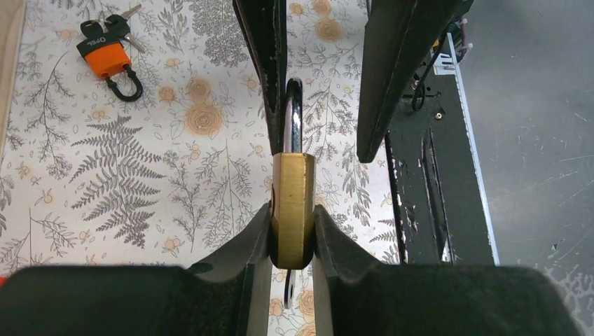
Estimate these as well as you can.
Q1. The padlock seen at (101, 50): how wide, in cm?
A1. 4.3 centimeters

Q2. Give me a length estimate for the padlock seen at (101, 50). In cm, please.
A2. 11.3 centimeters

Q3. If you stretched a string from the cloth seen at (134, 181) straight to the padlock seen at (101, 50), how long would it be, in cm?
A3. 16.0 centimeters

